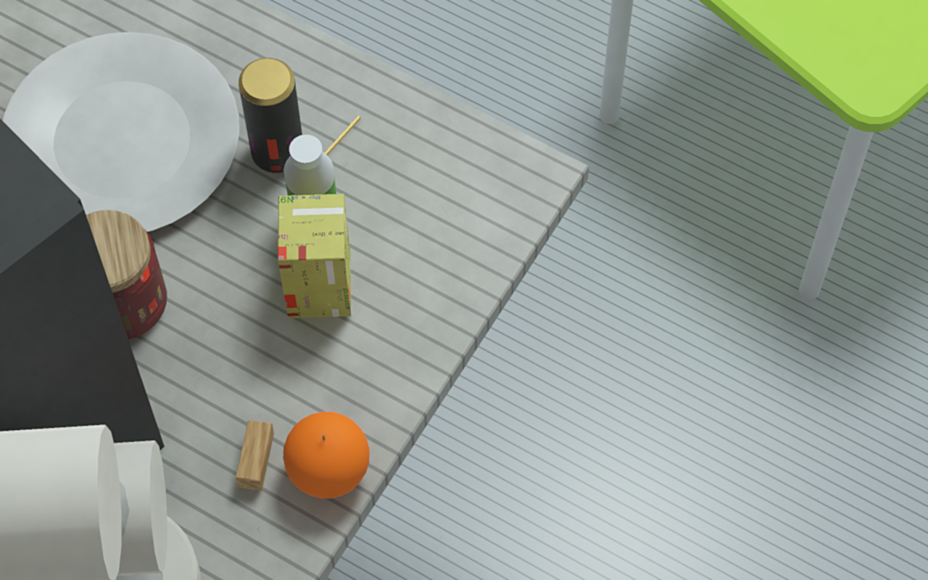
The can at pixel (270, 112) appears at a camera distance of 6.3ft.
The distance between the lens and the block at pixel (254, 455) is 6.1ft.
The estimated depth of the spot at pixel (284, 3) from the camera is 9.8ft.
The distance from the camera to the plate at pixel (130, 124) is 6.7ft.
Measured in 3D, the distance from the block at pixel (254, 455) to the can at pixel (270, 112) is 1.1ft.
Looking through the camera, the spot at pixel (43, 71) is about 6.8ft away.
